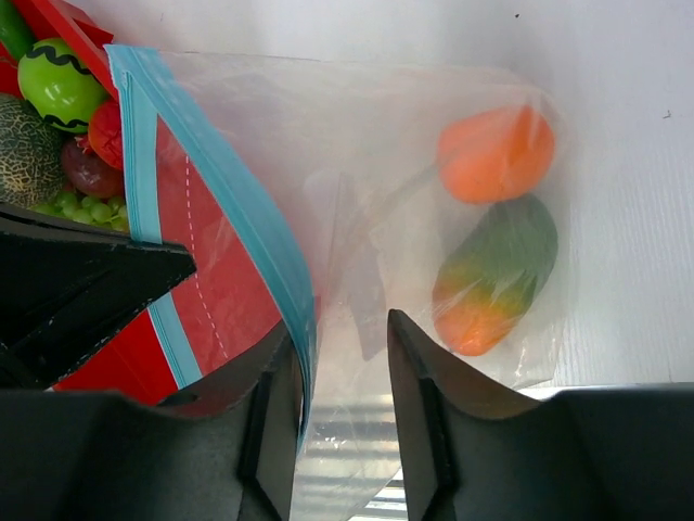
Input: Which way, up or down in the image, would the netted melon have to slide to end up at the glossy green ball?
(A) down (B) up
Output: B
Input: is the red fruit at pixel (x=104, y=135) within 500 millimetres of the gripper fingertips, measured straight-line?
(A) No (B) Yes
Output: B
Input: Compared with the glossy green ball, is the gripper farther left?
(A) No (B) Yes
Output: A
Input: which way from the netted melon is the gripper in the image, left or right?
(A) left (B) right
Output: B
